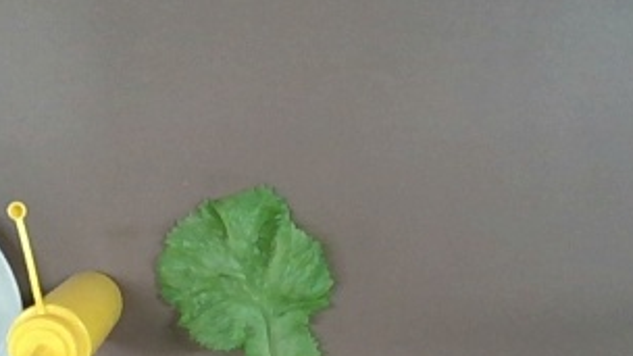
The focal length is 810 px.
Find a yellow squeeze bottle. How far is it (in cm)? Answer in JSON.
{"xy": [55, 336], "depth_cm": 43.8}
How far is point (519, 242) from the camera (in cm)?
58.1
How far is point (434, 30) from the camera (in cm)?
55.7
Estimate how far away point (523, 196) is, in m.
0.58
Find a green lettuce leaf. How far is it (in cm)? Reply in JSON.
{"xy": [244, 277], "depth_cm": 56.7}
